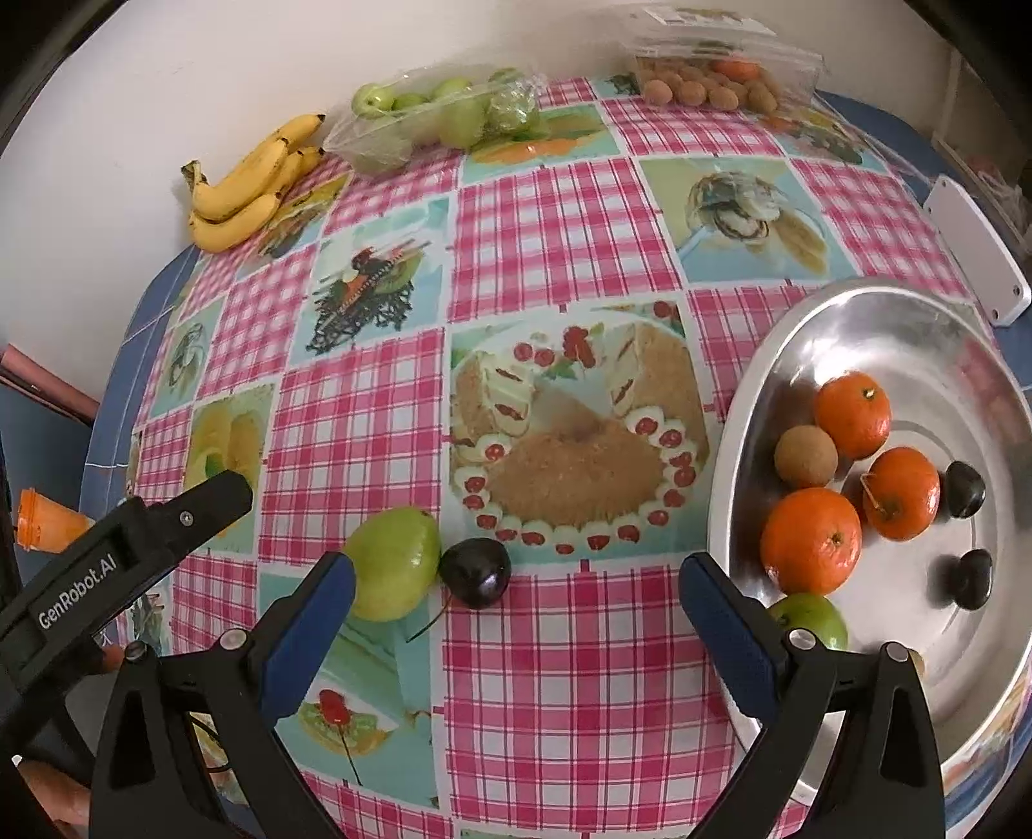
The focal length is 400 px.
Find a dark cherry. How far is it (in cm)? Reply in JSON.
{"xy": [476, 572], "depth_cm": 14.2}
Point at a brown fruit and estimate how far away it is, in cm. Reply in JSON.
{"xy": [805, 457], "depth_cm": 11.8}
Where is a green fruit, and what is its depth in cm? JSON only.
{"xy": [814, 620], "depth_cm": 8.4}
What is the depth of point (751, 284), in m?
0.165
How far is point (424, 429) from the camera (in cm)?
18.9
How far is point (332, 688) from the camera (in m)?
0.157
